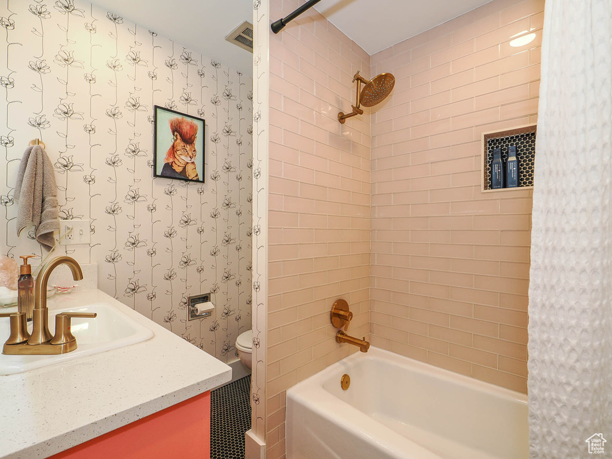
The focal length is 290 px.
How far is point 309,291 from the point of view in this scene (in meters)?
1.62

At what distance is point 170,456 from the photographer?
0.67m

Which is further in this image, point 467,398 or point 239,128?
point 239,128

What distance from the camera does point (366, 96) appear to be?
1630mm

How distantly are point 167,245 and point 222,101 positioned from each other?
1222mm

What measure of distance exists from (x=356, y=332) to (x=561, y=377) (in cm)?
119

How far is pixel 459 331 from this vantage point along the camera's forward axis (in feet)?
5.48

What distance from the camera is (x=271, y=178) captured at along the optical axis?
143 centimetres

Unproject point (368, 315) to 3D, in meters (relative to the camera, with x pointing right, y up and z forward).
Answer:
(0.44, -0.60, 2.05)

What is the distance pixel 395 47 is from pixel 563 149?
56.1 inches

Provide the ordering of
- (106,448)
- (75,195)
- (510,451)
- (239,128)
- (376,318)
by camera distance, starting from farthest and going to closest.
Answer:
(239,128), (376,318), (75,195), (510,451), (106,448)

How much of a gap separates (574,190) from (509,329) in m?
0.92

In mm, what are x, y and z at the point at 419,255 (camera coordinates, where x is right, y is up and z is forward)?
(704, -162, 1821)

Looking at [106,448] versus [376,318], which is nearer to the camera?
[106,448]

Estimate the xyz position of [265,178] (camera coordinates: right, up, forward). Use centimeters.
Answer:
(-20, 25, 142)

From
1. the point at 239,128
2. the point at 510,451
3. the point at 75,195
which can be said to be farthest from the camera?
the point at 239,128

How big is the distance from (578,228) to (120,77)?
2.39 metres

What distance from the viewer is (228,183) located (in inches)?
94.6

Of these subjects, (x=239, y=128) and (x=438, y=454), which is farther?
(x=239, y=128)

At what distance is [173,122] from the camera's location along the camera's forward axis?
2.07 meters

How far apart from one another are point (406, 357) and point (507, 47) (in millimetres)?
1835

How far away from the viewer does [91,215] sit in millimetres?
1734

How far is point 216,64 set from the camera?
2309mm
